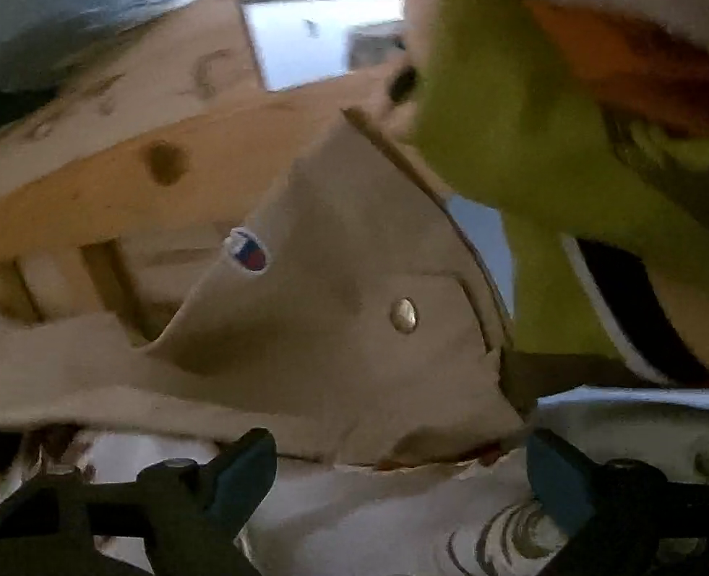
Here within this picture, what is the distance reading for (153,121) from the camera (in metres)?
0.294

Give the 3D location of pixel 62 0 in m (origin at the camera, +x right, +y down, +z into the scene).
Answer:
(-0.171, -0.165, 0.245)

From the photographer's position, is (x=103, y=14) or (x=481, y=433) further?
(x=103, y=14)

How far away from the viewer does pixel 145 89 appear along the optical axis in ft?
0.953

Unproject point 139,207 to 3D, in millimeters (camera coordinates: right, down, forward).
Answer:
(-123, -47, 290)

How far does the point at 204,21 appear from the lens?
259mm

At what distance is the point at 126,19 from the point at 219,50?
0.062m

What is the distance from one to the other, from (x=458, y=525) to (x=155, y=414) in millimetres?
131

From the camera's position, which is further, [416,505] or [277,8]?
[277,8]

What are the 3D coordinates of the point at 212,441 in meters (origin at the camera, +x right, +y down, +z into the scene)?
(-0.054, 0.057, 0.193)

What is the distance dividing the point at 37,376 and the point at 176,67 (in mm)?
251

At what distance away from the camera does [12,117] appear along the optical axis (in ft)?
1.077

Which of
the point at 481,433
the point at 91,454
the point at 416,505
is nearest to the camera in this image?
the point at 416,505

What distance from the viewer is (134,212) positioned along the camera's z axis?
0.294 metres

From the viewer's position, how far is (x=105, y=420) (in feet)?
0.654

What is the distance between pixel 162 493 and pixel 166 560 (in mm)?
22

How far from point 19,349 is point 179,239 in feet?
0.683

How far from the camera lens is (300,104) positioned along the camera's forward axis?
22.4cm

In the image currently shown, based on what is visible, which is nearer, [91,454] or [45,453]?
[91,454]

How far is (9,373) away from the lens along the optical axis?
1.252 feet

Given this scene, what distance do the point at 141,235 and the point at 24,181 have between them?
0.498 feet

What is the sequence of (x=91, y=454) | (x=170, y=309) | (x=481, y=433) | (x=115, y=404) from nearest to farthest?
(x=481, y=433)
(x=91, y=454)
(x=115, y=404)
(x=170, y=309)

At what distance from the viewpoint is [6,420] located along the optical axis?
0.212 meters
